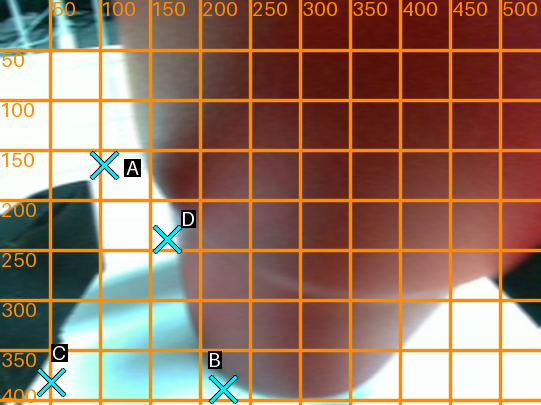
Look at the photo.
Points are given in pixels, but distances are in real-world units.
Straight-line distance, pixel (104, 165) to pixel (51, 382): 0.11 m.
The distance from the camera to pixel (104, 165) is 0.19 m.
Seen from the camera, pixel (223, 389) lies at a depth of 0.11 m.
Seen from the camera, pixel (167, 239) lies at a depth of 0.16 m.
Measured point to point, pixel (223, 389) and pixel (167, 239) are 0.06 m apart.
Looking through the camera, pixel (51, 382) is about 0.11 m away.
